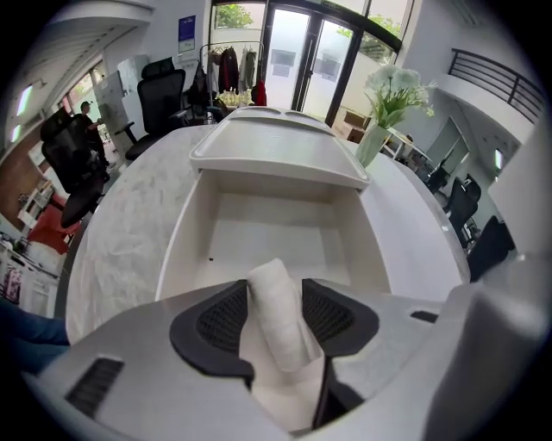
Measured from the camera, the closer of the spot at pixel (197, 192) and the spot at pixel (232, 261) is the spot at pixel (197, 192).
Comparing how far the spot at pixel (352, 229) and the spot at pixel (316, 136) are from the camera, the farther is the spot at pixel (316, 136).
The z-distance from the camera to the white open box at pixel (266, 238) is 152 mm.
